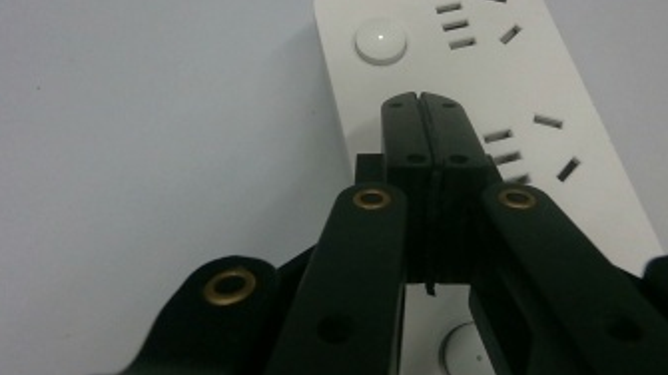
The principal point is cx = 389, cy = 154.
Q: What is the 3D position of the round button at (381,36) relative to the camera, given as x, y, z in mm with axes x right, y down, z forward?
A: [-2, -34, 125]
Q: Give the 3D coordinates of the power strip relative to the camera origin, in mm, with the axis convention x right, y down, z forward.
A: [14, -38, 128]
